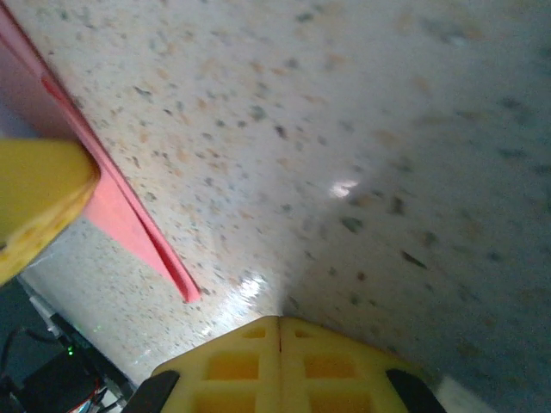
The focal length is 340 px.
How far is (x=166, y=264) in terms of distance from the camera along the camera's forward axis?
12.3 centimetres

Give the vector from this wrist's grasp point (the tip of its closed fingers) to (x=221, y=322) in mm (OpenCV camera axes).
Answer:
(-21, 5, 27)

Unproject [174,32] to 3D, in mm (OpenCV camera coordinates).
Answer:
(-20, -35, 66)

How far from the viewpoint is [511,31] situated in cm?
3.5

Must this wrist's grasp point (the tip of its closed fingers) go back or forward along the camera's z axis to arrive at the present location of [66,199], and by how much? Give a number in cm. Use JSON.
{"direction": "forward", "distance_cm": 1.7}

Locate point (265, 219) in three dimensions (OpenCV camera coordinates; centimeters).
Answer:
(-0.3, 0.2, 7.6)

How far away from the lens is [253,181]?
0.239ft

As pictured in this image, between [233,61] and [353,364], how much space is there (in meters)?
0.063

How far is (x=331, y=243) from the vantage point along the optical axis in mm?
67

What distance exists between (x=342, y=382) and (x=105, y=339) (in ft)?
1.023

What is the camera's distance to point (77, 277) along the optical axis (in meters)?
0.250

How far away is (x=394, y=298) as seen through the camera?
63 millimetres

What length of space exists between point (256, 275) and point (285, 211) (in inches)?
1.06

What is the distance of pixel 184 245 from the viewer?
0.357 feet

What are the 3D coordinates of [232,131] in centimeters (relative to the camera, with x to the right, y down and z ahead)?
(-0.9, -1.6, 6.9)

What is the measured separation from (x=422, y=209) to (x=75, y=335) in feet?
1.585

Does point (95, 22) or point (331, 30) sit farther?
point (95, 22)

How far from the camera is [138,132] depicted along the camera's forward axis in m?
0.093

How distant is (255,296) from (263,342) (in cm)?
2.1

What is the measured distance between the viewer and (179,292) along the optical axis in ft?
0.433

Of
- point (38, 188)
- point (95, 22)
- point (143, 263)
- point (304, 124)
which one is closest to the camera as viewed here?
point (304, 124)

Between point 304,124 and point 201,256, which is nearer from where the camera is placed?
point 304,124

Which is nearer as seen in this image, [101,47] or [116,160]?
[101,47]

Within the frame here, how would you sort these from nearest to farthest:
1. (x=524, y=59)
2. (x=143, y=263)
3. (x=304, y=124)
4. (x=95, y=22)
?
(x=524, y=59), (x=304, y=124), (x=95, y=22), (x=143, y=263)

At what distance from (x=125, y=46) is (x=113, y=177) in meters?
0.052

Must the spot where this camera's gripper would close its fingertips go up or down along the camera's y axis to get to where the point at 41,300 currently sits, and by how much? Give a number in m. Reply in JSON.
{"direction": "down", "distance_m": 0.111}

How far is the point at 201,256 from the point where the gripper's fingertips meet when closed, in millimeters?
34
